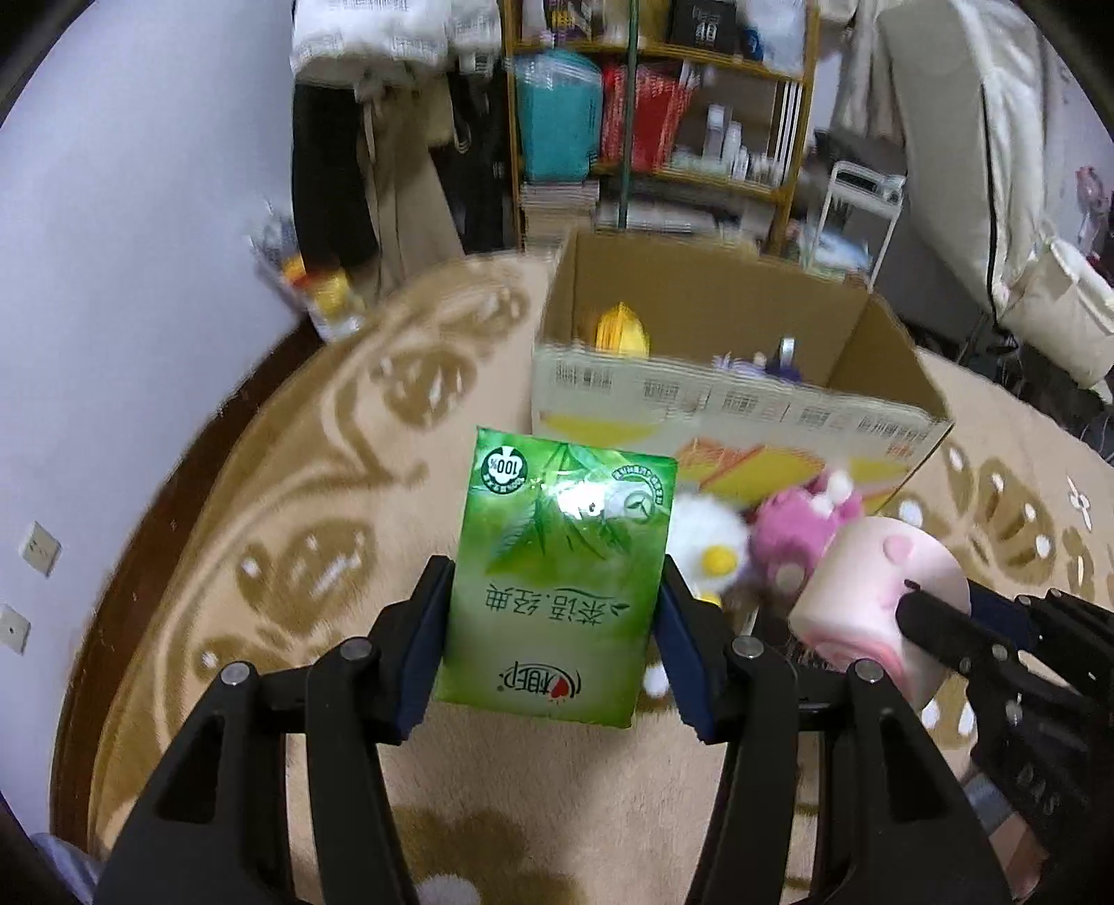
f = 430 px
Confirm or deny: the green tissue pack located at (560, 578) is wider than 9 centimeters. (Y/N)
N.

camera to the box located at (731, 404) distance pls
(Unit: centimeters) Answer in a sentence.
From the viewpoint of this photo, the box located at (731, 404) is 18.3 centimeters away.

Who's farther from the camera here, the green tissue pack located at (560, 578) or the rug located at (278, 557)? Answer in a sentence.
Between the rug located at (278, 557) and the green tissue pack located at (560, 578), the one that lies farther from the camera is the rug.

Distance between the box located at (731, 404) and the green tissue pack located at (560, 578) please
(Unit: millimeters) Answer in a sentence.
The estimated distance from the green tissue pack located at (560, 578) to the box located at (731, 404) is 128 millimeters.

